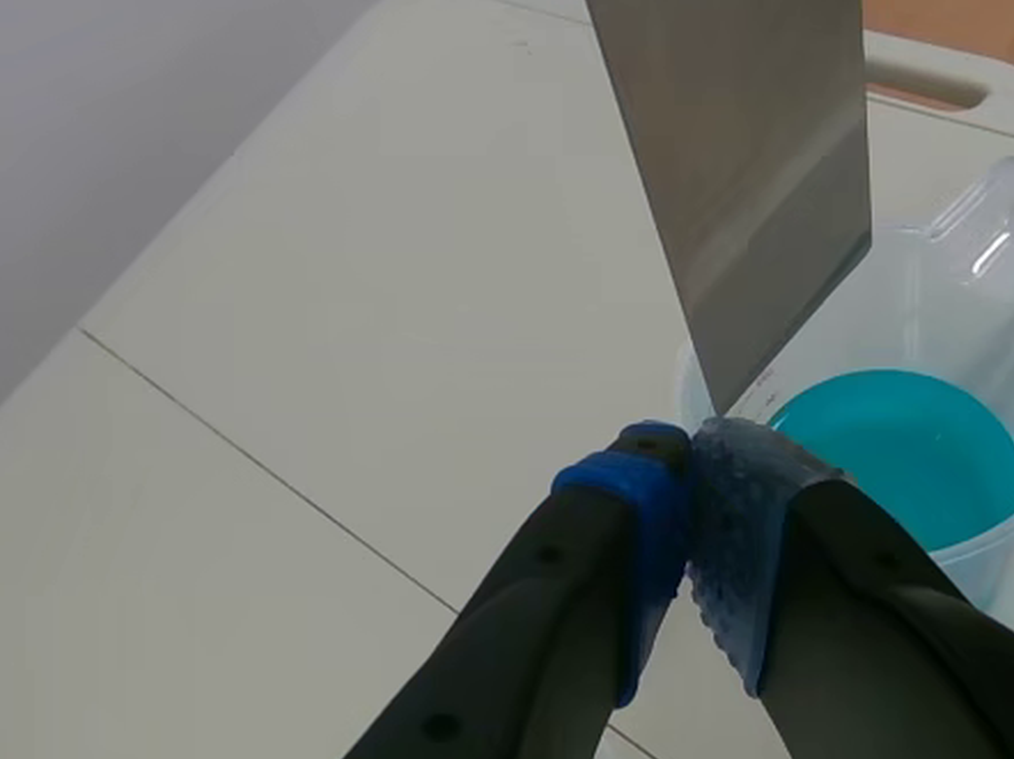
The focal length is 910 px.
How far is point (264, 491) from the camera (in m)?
0.357
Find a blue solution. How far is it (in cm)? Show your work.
Location: (914, 436)
Opposite edges: (831, 378), (1005, 517)
Apparent size = √((1005 − 831)² + (517 − 378)²) = 223 px
Real size ≈ 6.4 cm
Depth = focal length × real size / apparent size = 910 × 6.4 / 223 = 26.1 cm
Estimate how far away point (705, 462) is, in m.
0.121
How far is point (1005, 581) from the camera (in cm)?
25.8
